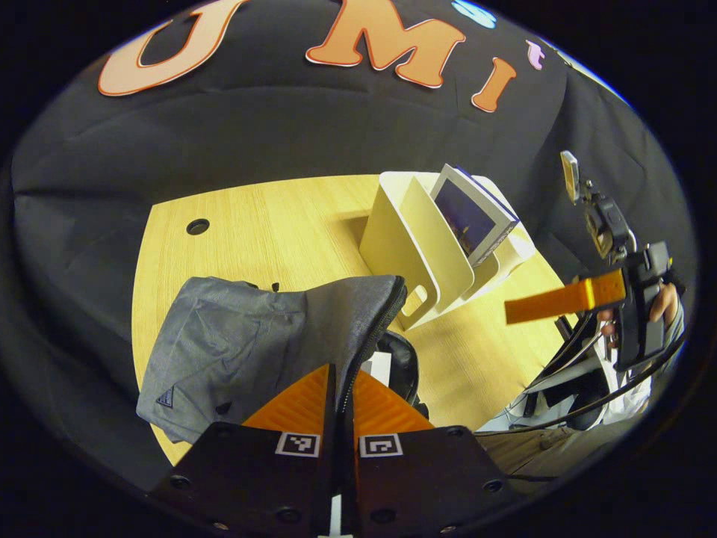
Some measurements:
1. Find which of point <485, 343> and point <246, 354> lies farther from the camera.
My answer is point <485, 343>.
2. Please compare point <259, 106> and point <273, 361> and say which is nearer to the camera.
Point <273, 361> is nearer the lens.
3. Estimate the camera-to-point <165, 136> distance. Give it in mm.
About 305 mm from the camera.
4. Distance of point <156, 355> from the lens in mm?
Somewhere near 235 mm.
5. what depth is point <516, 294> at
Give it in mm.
Around 546 mm.
